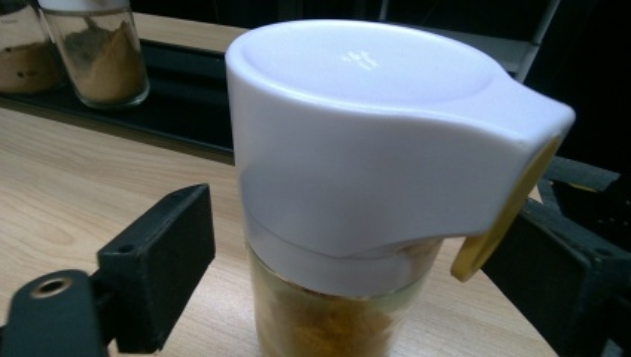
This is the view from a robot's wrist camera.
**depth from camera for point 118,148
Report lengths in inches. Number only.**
11.4

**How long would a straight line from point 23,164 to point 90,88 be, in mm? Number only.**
84

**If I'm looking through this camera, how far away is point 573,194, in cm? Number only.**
118.8

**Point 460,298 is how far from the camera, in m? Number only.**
0.197

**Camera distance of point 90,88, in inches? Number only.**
11.6

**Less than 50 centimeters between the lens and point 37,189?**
yes

